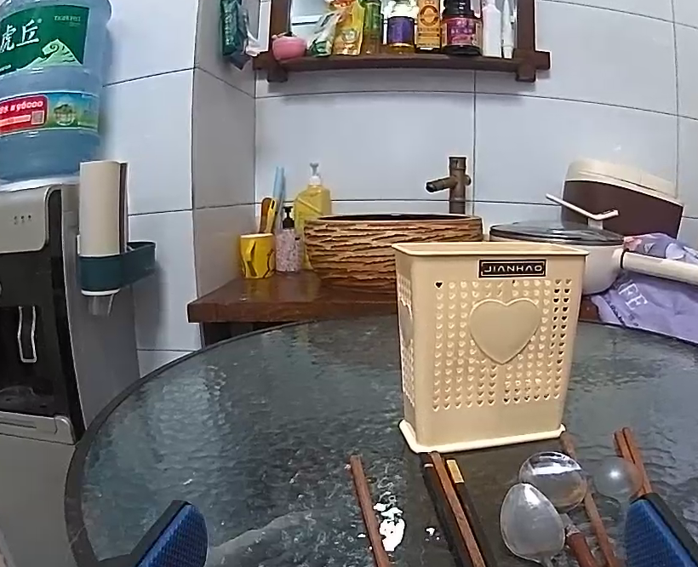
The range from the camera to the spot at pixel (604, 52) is 49.1 inches.
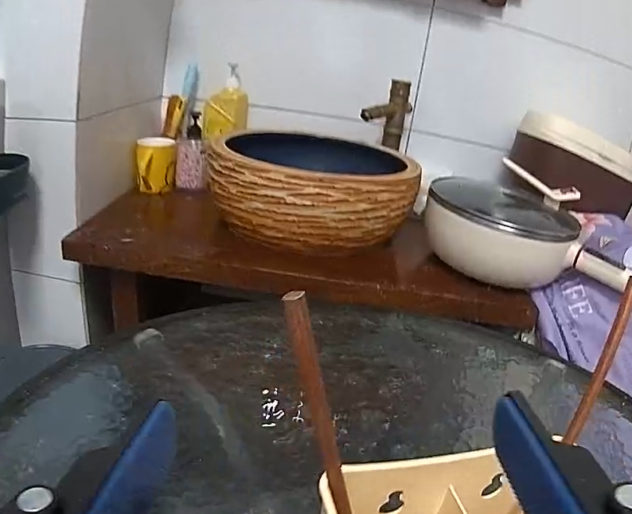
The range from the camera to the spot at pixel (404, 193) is 31.4 inches.
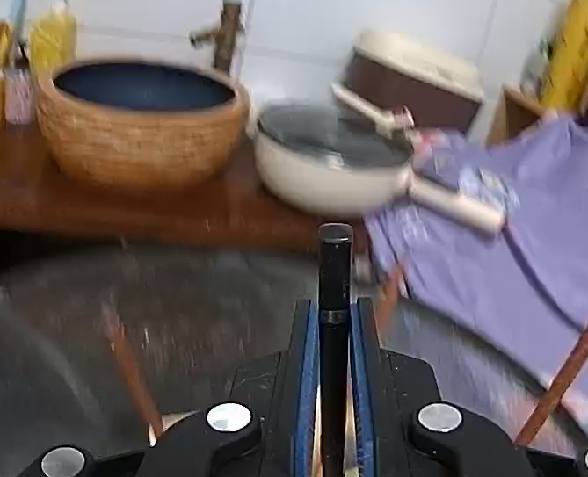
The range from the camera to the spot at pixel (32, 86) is 38.0 inches.
